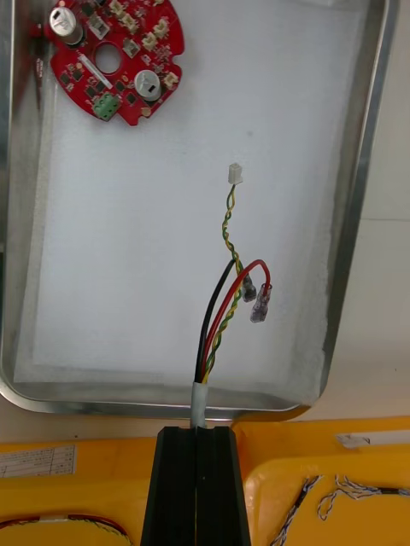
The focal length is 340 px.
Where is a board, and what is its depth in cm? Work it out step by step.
Position in the image: (112, 60)
Edge pixels: (51, 62), (173, 62)
Size in the image = 173 - 51 = 122 px
Physical size ≈ 8.4 cm
Distance = focal length × physical size / size in the image = 340 × 8.4 / 122 = 23.4 cm
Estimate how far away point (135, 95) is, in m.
0.233
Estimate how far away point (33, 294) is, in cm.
25.5
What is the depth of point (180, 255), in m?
0.265
